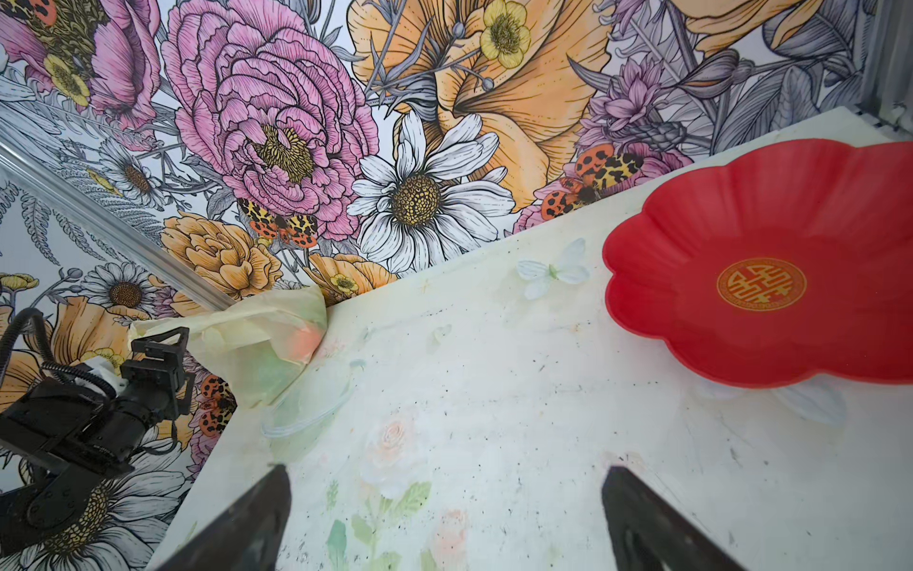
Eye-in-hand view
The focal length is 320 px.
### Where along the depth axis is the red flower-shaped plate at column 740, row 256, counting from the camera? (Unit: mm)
That's 324 millimetres.

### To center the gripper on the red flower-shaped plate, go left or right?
My answer: right.

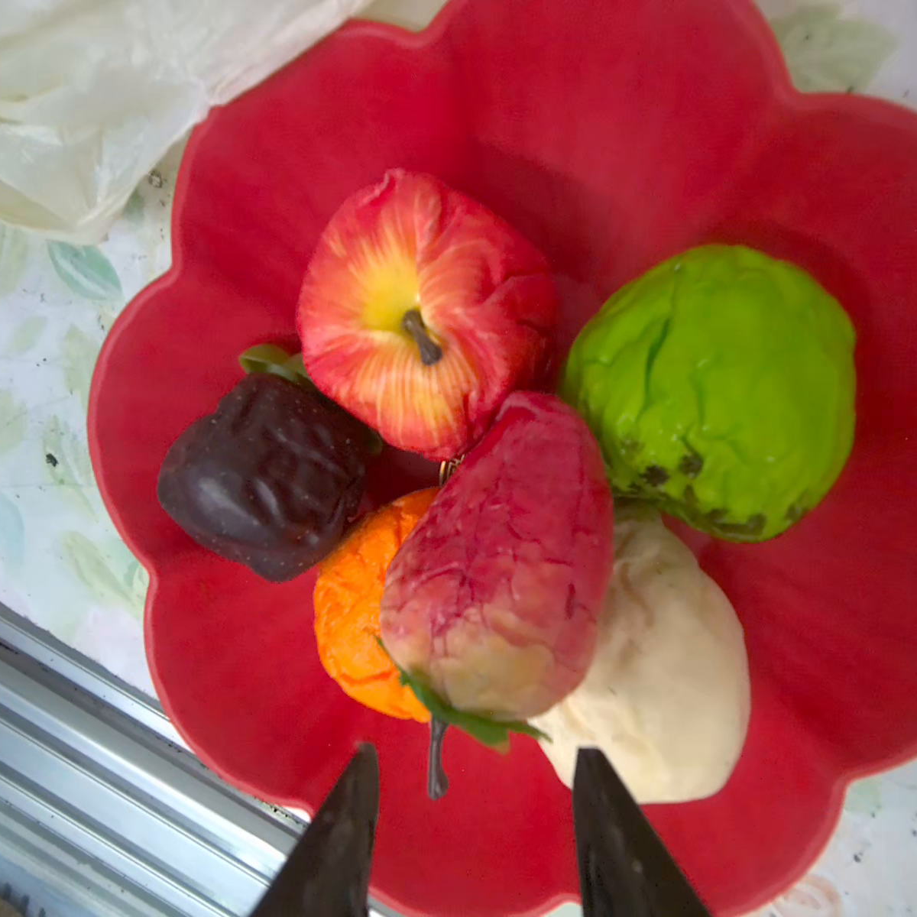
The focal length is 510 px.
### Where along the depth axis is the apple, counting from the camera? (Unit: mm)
That's 119 millimetres.

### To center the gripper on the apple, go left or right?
My answer: left.

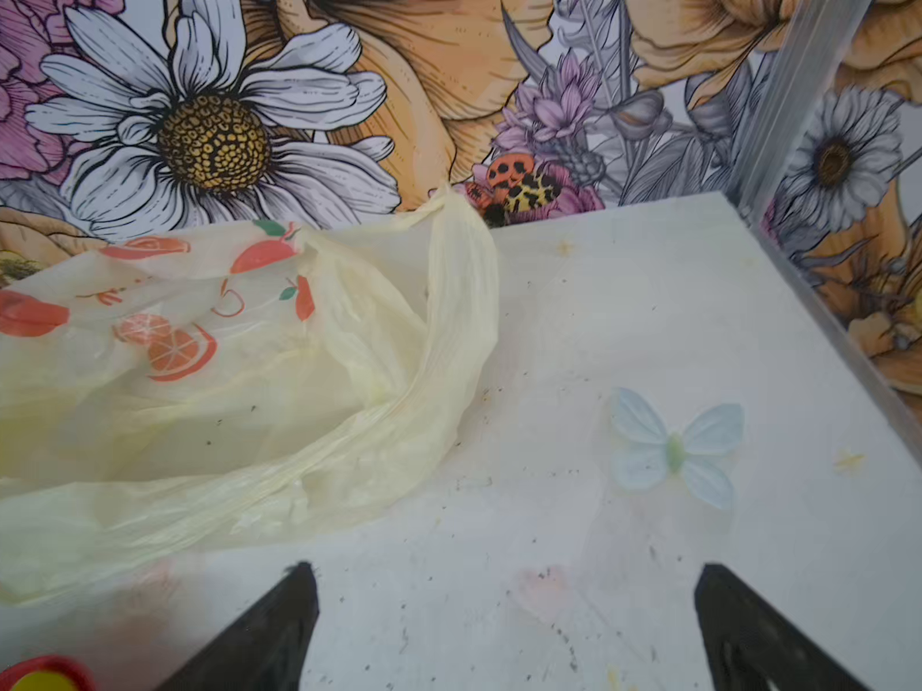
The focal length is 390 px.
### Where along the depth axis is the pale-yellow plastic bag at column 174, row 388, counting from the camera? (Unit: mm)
That's 379 millimetres.

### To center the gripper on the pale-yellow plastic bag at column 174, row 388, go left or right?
My answer: left.

